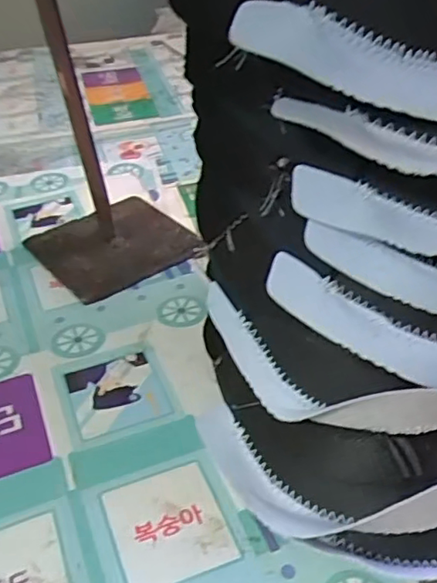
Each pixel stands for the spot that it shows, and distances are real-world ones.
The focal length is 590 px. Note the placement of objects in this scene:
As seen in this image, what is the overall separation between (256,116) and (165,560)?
0.237 m

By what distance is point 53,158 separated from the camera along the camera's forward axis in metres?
0.718

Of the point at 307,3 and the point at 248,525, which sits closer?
the point at 307,3

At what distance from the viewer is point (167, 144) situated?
0.735 meters

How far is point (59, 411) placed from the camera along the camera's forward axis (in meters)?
0.389

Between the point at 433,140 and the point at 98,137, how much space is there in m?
0.568

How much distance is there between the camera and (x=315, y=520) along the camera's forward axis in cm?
31.0

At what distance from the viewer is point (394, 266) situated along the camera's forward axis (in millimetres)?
293

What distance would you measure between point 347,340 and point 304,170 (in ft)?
0.296

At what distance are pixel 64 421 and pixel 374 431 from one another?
7.81 inches

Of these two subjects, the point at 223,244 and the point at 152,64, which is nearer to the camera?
the point at 223,244

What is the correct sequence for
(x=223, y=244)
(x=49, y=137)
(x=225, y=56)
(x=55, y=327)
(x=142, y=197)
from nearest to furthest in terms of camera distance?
(x=225, y=56) < (x=223, y=244) < (x=55, y=327) < (x=142, y=197) < (x=49, y=137)

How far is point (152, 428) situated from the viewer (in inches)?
14.82

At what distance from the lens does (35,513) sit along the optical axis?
327 millimetres

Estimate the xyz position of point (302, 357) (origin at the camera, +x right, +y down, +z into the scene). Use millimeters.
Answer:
(46, 37, 320)

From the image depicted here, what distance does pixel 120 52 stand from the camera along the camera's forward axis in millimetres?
1041

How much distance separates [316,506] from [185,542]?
7.4cm

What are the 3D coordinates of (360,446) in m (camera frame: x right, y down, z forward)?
(0.076, 0.083, 0.308)

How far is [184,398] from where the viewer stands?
1.300 ft

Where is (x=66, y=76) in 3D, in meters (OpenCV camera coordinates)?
(-0.116, -0.162, 0.456)

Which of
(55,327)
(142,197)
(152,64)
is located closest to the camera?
(55,327)

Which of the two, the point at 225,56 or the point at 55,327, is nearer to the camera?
the point at 225,56

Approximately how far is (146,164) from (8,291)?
0.252 meters
